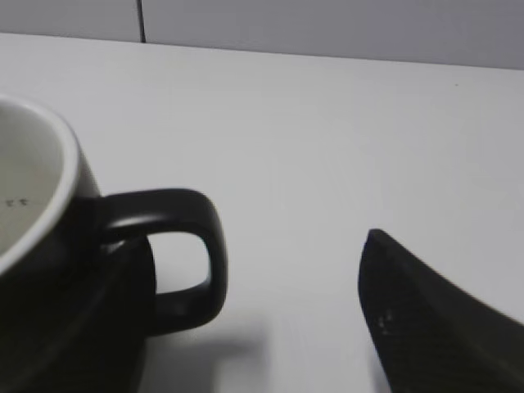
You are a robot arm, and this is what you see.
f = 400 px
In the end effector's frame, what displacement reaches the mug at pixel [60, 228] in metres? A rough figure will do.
Left 0.04 metres; up 0.03 metres; back 0.03 metres
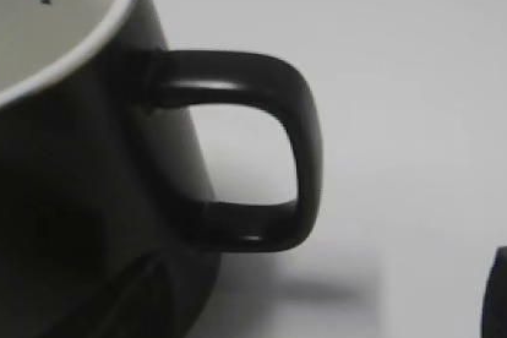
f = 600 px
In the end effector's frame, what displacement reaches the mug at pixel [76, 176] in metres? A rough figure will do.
Left 0.04 metres; up 0.03 metres; back 0.01 metres
